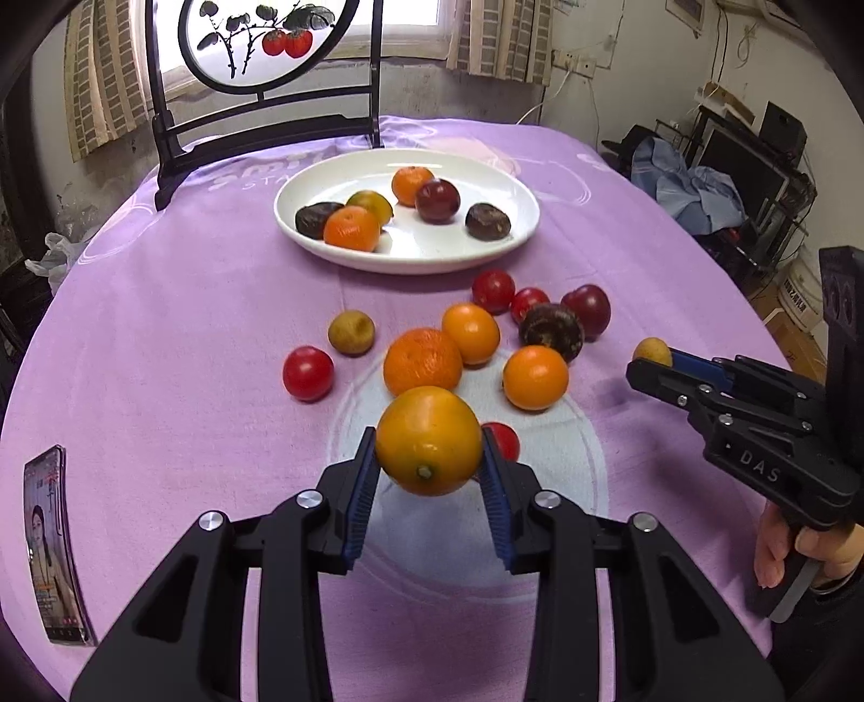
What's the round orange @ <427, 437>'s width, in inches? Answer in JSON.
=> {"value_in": 1.5}
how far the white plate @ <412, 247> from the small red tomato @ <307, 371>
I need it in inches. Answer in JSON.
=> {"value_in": 5.9}
